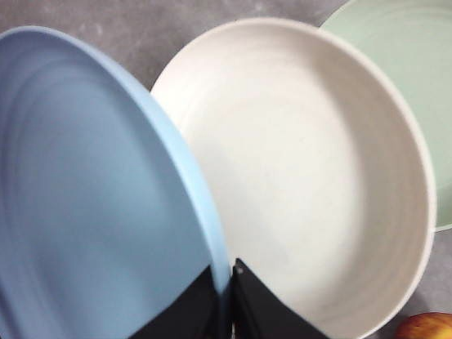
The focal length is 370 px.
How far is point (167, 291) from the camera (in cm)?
16.0
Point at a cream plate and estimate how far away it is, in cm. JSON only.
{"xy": [310, 162], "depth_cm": 22.8}
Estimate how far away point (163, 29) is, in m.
0.38
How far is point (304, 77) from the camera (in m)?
0.21
